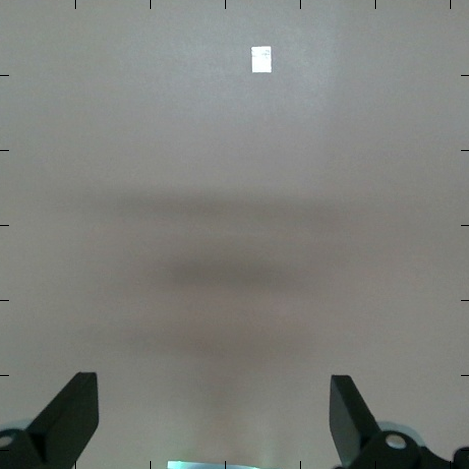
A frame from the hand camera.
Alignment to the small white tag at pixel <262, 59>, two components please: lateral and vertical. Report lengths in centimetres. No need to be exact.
4 cm to the right, 25 cm up
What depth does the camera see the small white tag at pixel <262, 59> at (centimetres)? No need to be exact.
49 cm
